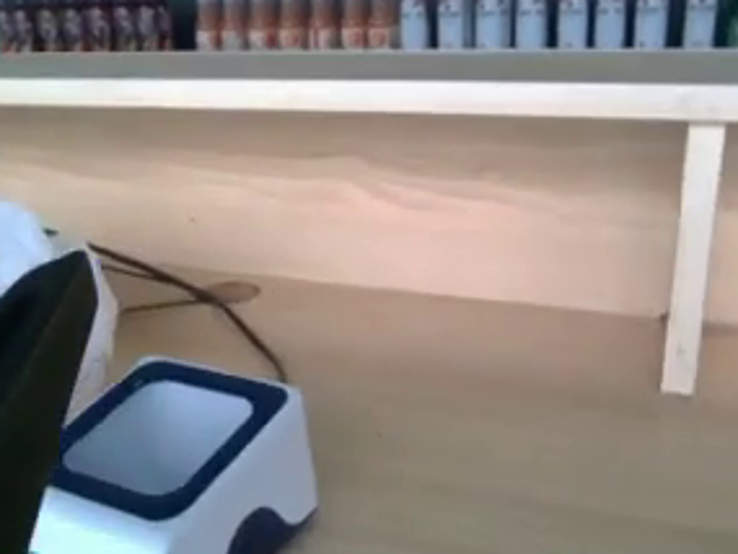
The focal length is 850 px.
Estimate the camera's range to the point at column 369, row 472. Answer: It's about 17.5in away.
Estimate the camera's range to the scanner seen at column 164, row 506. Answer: It's about 12.8in away.
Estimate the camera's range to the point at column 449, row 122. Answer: It's about 24.1in away.
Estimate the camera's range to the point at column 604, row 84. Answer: It's about 18.3in away.
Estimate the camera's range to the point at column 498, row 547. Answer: It's about 15.1in away.
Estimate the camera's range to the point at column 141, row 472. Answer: It's about 13.7in away.
